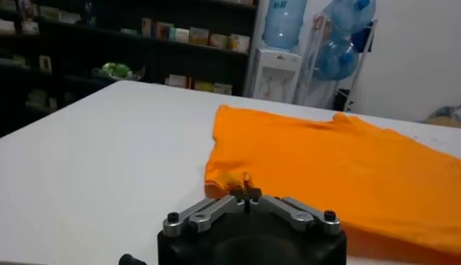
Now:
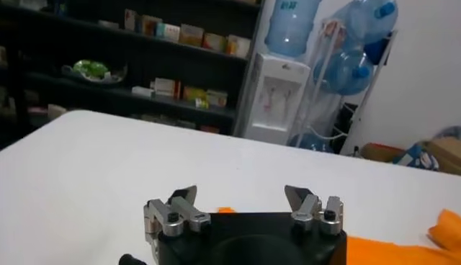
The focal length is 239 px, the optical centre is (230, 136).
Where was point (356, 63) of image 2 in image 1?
[343, 50]
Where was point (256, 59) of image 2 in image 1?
[256, 53]
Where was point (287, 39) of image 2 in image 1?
[281, 34]
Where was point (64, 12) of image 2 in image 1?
[94, 23]
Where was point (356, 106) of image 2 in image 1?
[348, 91]
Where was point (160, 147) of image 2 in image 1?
[179, 97]
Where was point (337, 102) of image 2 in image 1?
[332, 89]
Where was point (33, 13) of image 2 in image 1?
[68, 25]
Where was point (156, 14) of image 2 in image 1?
[169, 20]
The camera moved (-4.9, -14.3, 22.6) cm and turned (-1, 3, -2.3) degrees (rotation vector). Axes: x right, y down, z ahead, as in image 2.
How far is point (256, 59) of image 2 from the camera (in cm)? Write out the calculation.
In image 1: (256, 53)
Lens distortion: small
With the camera's turn undone = (256, 53) rotated by (1, -3, 2.3) degrees = (247, 50)
Parallax in x = 247 - 256 = -9 px, too small to triangulate
Estimated depth: about 156.5 cm
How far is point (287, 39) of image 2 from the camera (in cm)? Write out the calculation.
In image 1: (281, 34)
Lens distortion: small
With the camera's turn undone = (281, 34) rotated by (1, -3, 2.3) degrees = (272, 32)
Parallax in x = 272 - 287 = -15 px
Pixels from centre = 272 - 230 = 42 px
Depth = (focal length * move right - pixels from centre * move ahead) / parallax = (239 * (-4.9) - 42 * 22.6) / (-15) = (-1171.1 - 949.2) / (-15) = -2120.3 / (-15) = 141.4 cm
